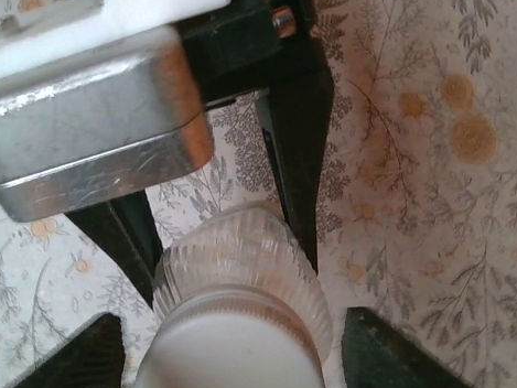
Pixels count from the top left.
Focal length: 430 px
the white cap horizontal offset from tool tip (cm; use signs: + is right) = -0.1
